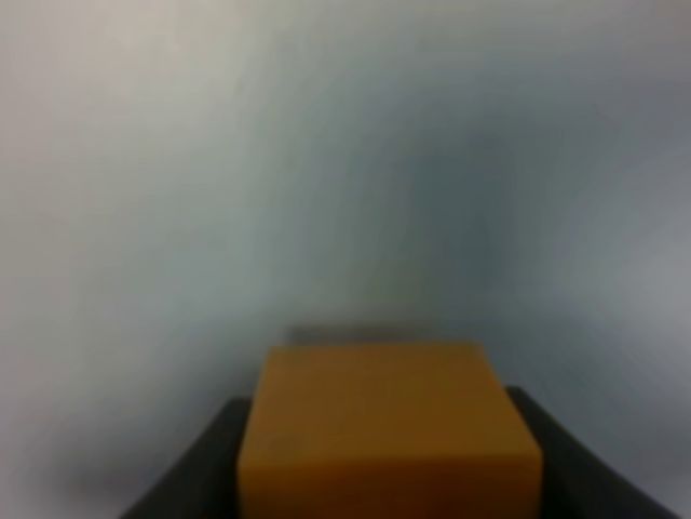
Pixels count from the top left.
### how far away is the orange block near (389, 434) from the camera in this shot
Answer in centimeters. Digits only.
10.1

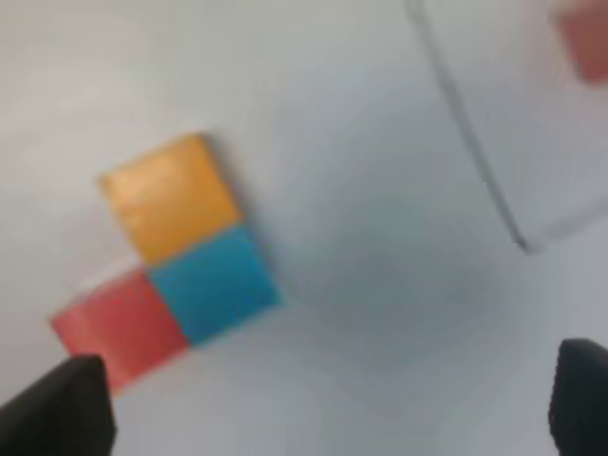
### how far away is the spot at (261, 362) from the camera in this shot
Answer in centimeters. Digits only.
27.0

